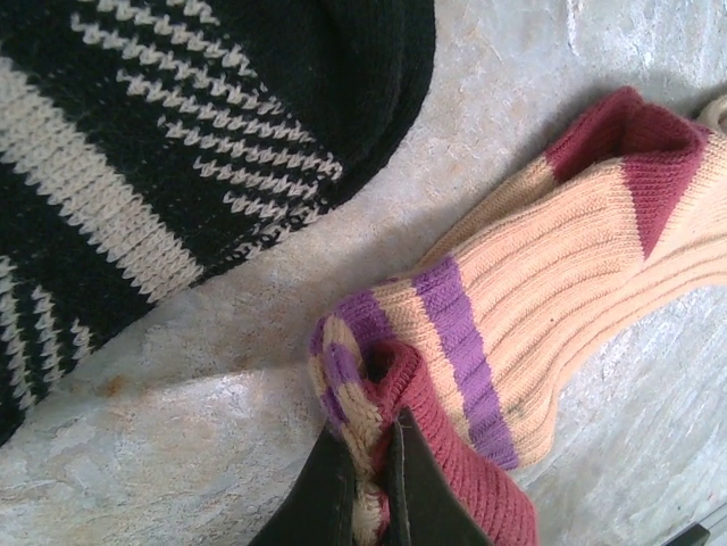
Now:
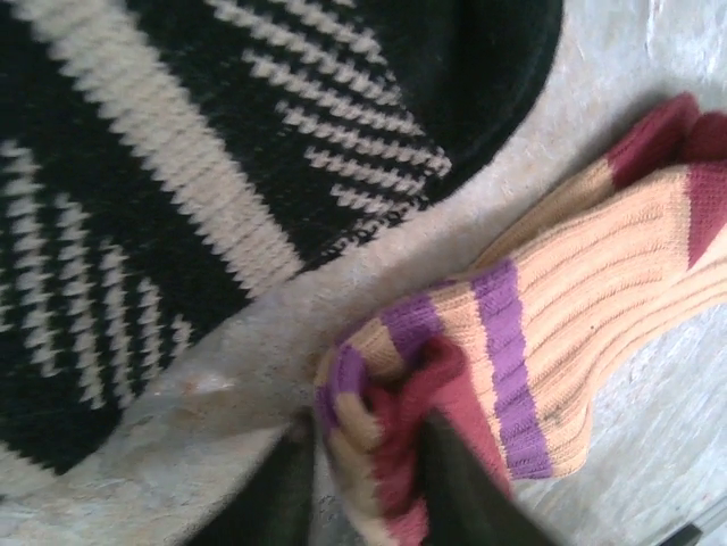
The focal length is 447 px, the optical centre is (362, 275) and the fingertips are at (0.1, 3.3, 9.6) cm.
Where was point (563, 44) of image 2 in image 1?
[475, 47]
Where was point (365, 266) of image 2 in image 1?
[285, 270]
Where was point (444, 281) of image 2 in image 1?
[386, 279]
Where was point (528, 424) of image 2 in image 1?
[494, 419]
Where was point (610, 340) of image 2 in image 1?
[573, 332]
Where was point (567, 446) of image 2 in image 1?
[531, 436]
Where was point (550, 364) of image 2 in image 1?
[512, 359]
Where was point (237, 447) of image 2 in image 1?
[171, 448]
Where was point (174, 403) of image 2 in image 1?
[99, 406]
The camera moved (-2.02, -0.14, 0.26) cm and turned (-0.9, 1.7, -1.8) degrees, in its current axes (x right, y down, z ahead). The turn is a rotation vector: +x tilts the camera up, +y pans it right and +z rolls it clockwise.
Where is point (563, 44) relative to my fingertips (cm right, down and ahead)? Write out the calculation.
In image 1: (475, 47)
Lens distortion: small
With the camera's turn undone = (475, 47) rotated by (0.9, -1.7, 1.8) degrees = (469, 43)
Shift in x = 469 − 563 = -94 px
Pixels from centre = 469 − 362 = 107 px
Depth = (focal length × move right − pixels from centre × move ahead) ÷ shift = (447 × (-2.02) − 107 × 0.26) ÷ (-94) = (-902.94 − 27.82) ÷ (-94) = -930.76 ÷ (-94) = 9.9 cm
Right of the camera = (x − centre x) × depth ÷ focal length = (563 − 362) × 9.9 ÷ 447 = 4.5 cm
Down from the camera = (y − centre y) × depth ÷ focal length = (44 − 275) × 9.9 ÷ 447 = -5.1 cm
From the fingertips = (right, down, depth) − fingertips = (4.5, -5.1, 9.9) − (0.1, 3.3, 9.6) = (4.4, -8.4, 0.3) cm
Would the fingertips close on that exact spot? no
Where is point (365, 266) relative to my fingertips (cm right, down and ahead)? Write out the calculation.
In image 1: (285, 270)
Lens distortion: small
With the camera's turn undone = (285, 270) rotated by (0.9, -1.7, 1.8) degrees = (272, 260)
Shift in x = 272 − 365 = -93 px
Pixels from centre = 272 − 362 = -90 px
Depth = (focal length × move right − pixels from centre × move ahead) ÷ shift = (447 × (-2.02) − (-90) × 0.26) ÷ (-93) = (-902.94 − (-23.4)) ÷ (-93) = -879.54 ÷ (-93) = 9.5 cm
Right of the camera = (x − centre x) × depth ÷ focal length = (365 − 362) × 9.5 ÷ 447 = 0.1 cm
Down from the camera = (y − centre y) × depth ÷ focal length = (266 − 275) × 9.5 ÷ 447 = -0.2 cm
From the fingertips = (right, down, depth) − fingertips = (0.1, -0.2, 9.5) − (0.1, 3.3, 9.6) = (0.0, -3.5, -0.1) cm
Would the fingertips close on that exact spot? no
